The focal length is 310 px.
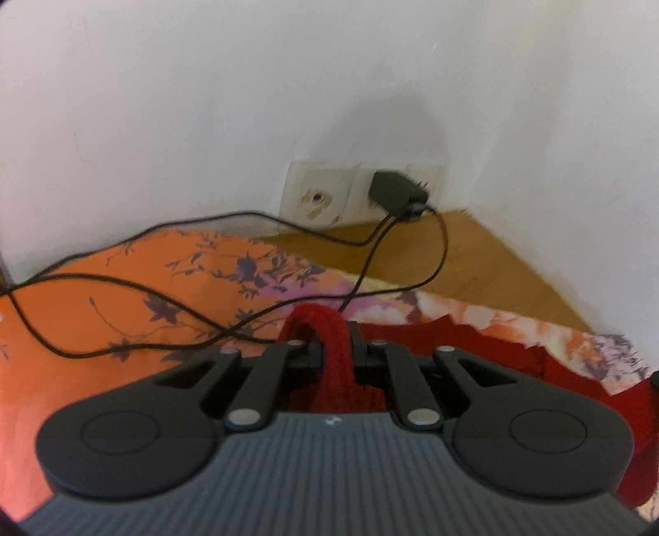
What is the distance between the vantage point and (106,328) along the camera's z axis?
7.54 inches

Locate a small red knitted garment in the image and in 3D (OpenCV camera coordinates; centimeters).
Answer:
[486, 346], at (16.4, 9.7, 28.8)

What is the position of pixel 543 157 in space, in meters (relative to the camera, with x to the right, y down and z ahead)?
(0.385, -0.180, 0.443)

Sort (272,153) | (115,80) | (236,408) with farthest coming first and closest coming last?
1. (272,153)
2. (115,80)
3. (236,408)

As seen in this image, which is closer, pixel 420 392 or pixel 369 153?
pixel 420 392

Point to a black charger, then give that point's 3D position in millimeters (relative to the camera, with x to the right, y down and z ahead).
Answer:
[396,192], at (77, -78, 367)

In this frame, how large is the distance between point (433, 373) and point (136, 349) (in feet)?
0.702

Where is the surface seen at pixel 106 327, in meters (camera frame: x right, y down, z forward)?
(-0.183, 0.057, 0.192)

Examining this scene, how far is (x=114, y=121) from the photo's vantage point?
0.186m

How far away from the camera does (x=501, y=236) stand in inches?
21.78

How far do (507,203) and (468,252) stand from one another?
0.156m

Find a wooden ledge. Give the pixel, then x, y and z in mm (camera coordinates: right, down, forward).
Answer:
(474, 256), at (236, 0, 476)

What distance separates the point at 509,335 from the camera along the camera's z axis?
319 mm

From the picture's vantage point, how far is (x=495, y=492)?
0.116 feet

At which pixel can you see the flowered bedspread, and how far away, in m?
[122, 293], 0.217 m

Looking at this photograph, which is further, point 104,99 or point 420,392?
point 104,99

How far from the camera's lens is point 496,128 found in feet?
1.592

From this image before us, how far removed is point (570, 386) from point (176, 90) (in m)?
0.518

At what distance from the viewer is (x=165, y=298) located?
0.230 m

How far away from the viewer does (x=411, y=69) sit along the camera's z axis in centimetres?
31.6

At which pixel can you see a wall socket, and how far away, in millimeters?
(317, 198), 368 millimeters

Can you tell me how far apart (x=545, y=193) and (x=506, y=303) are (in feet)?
0.776
